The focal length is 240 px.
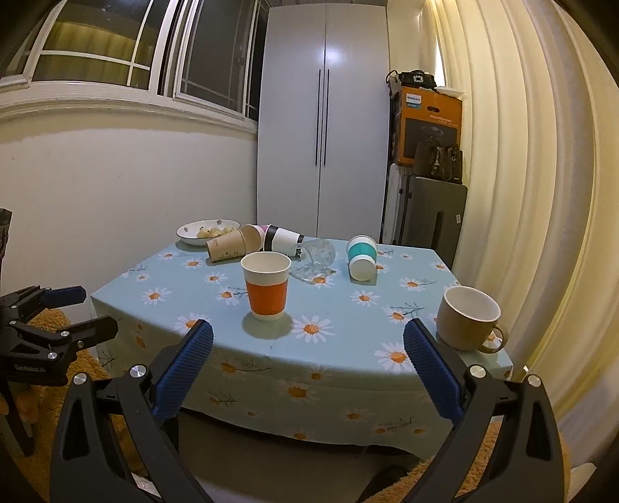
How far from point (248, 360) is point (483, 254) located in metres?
1.249

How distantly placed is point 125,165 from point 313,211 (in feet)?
4.629

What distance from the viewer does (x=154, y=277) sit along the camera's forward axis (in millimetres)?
457

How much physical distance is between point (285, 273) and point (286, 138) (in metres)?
1.632

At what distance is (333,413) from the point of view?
306mm

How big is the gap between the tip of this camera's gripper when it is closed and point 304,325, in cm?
23.3

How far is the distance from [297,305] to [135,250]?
2.461 ft

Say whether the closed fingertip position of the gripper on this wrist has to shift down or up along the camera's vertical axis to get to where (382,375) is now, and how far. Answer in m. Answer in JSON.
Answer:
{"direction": "down", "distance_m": 0.113}

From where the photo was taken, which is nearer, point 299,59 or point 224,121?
point 224,121

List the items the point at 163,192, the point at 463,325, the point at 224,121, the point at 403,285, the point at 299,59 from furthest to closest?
1. the point at 299,59
2. the point at 224,121
3. the point at 163,192
4. the point at 403,285
5. the point at 463,325

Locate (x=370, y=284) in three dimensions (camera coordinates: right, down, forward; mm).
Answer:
(132, 56, 480)

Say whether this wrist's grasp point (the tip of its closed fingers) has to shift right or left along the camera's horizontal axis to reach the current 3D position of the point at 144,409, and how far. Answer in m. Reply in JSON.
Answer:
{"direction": "left", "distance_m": 0.049}

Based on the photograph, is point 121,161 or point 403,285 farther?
point 121,161

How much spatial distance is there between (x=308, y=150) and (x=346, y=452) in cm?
179.5

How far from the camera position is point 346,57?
1.326 metres

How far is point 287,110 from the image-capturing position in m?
1.577

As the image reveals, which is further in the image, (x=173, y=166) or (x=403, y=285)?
(x=173, y=166)

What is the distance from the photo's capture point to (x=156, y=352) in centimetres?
33.4

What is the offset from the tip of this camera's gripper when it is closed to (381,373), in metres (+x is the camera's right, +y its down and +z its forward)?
(0.093, 0.110, 0.135)

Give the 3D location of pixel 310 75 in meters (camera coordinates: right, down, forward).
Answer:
(0.031, -1.395, 1.434)

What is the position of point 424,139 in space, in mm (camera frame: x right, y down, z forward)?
(741, -743, 1237)

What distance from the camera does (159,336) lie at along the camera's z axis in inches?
12.51

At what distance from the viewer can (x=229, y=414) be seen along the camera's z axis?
369mm

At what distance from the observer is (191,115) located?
90.3cm

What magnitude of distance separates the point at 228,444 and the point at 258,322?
44.3cm

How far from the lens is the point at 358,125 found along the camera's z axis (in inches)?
60.53

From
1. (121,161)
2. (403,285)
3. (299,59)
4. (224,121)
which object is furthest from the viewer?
(299,59)
